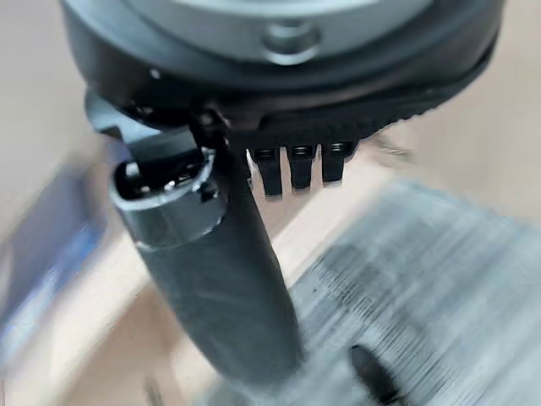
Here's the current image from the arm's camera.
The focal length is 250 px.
What's farther from the viewpoint: the point at (x=248, y=291) or the point at (x=203, y=59)? Looking at the point at (x=248, y=291) and the point at (x=203, y=59), the one further back is the point at (x=248, y=291).
depth check: the point at (x=237, y=128) beyond the point at (x=340, y=359)? Answer yes or no. no
I need the actual distance from the point at (x=255, y=268) to the point at (x=340, y=359), not the on-screen one. Roughly is fine. The point at (x=255, y=268) and the point at (x=340, y=359) are 67 cm apart.
Along the viewing direction, how far away is the point at (x=214, y=13)? Roughly is fine. The camera sees the point at (x=214, y=13) at a depth of 4 cm.
Taking depth into account, what's the distance between the point at (x=248, y=291) and the point at (x=237, y=128)? Roughly is fine. The real-world distance between the point at (x=248, y=291) and the point at (x=237, y=128) is approximately 5 cm.
